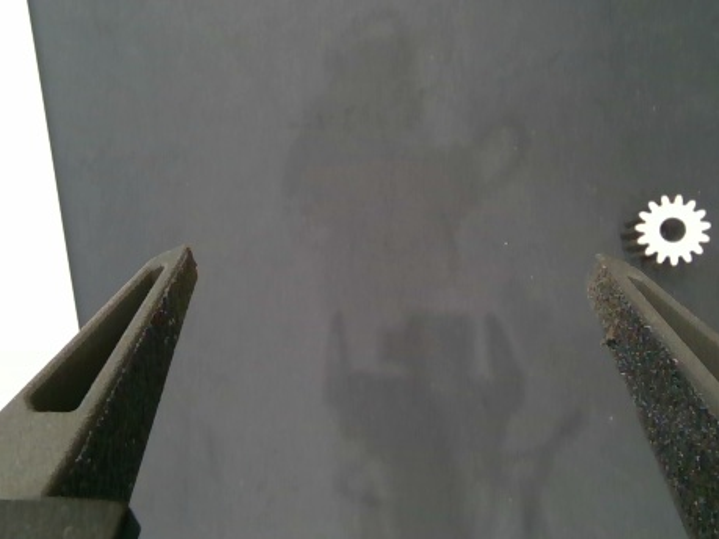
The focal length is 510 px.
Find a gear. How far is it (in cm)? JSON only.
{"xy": [671, 226], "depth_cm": 31.3}
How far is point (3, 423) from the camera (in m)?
0.074
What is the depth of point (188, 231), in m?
0.377
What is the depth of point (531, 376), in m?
0.341
